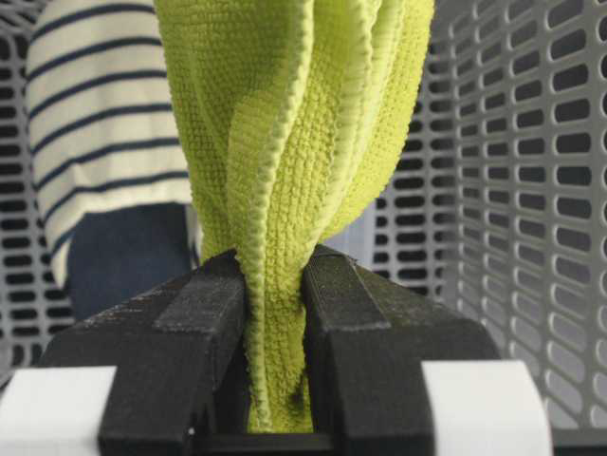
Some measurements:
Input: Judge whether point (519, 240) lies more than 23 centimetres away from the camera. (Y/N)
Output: Y
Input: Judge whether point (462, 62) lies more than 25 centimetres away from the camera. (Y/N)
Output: Y
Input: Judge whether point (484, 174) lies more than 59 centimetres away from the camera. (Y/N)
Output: N
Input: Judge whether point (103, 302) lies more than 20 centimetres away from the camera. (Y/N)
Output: Y
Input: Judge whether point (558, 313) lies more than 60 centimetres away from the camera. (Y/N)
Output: N
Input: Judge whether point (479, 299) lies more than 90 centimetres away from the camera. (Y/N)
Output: N
